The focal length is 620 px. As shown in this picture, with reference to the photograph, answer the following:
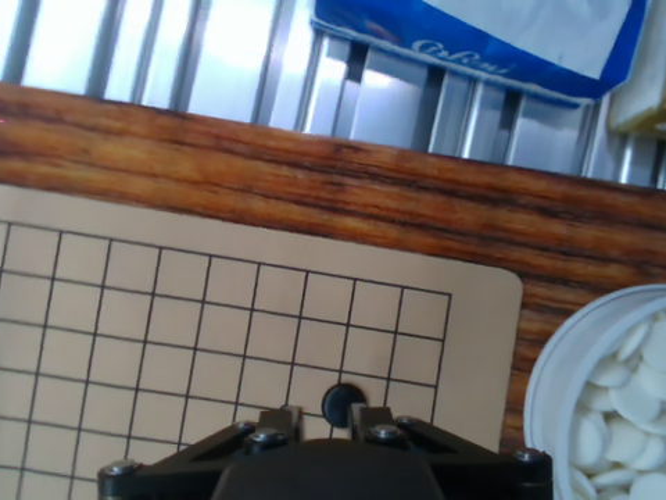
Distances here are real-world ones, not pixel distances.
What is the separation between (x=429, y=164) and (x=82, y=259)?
0.560 feet

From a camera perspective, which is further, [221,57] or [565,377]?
[221,57]

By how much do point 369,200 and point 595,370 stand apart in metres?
0.124

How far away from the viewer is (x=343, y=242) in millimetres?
301

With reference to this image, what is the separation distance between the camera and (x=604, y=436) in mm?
261

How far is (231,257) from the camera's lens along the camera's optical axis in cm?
29.9

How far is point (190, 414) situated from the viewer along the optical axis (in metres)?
0.298

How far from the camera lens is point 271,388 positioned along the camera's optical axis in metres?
0.300

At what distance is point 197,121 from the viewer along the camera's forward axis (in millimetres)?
299

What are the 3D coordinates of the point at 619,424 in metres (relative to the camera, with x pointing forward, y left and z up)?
(0.263, -0.120, -0.073)

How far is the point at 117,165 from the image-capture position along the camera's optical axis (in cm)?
29.7

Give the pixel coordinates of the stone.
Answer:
(339,404)

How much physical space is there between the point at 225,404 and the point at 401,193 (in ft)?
0.431

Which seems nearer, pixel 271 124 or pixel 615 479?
pixel 615 479

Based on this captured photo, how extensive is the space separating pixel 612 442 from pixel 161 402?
0.201 m

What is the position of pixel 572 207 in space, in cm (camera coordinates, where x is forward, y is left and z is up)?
(30.6, -11.7, 2.1)

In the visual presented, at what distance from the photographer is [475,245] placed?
0.997 feet
